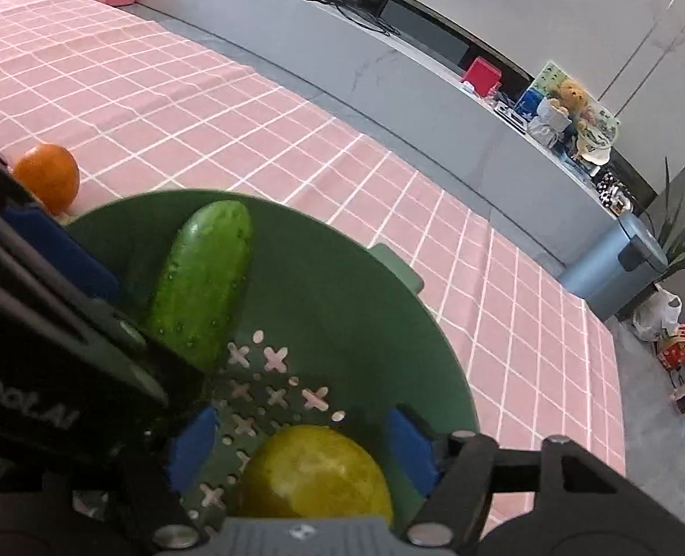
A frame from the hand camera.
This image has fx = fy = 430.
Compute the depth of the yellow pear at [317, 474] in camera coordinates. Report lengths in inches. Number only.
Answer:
5.8
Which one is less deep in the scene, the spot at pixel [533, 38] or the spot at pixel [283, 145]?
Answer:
spot at pixel [283, 145]
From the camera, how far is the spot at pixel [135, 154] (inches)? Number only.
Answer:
11.8
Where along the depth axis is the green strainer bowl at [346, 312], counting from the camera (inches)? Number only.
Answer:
8.5
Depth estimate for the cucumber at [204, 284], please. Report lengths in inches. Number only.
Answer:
6.4
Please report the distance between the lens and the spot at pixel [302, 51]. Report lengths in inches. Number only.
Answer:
59.0
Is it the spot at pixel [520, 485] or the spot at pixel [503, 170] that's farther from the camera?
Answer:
spot at pixel [503, 170]
